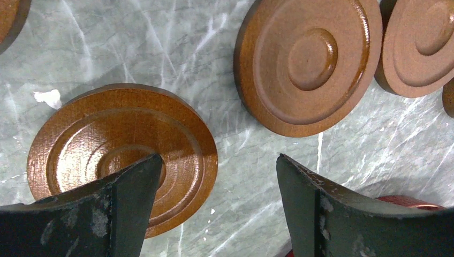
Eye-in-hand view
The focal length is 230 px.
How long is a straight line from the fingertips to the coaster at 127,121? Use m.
Approx. 0.058 metres.
